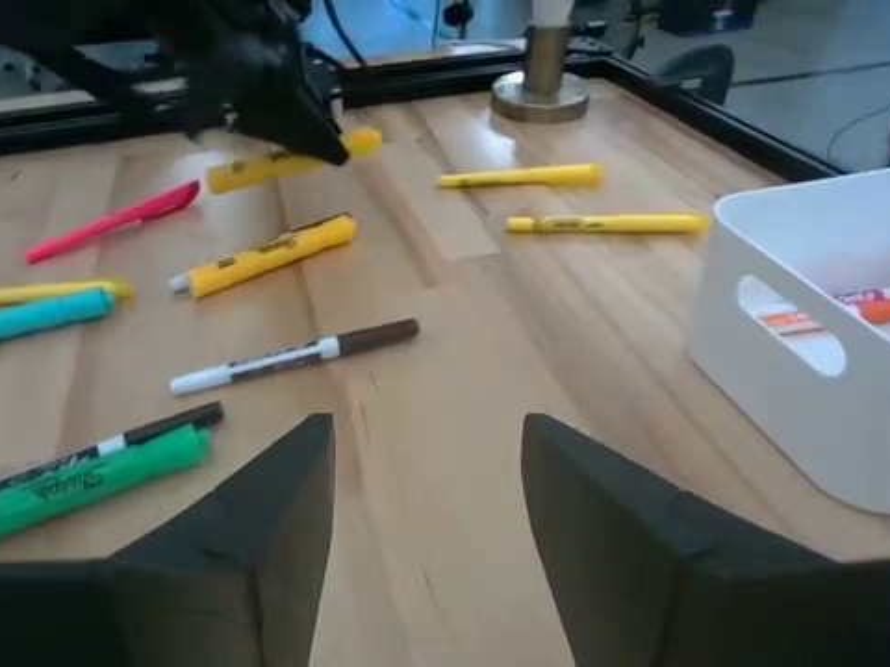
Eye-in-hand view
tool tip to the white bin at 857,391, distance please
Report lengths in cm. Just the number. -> 20.7
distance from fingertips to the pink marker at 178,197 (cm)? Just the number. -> 41.8
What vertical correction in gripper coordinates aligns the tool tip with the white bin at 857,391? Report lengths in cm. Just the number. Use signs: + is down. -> 4.2
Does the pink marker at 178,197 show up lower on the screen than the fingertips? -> no
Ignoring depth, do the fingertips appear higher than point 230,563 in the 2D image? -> yes
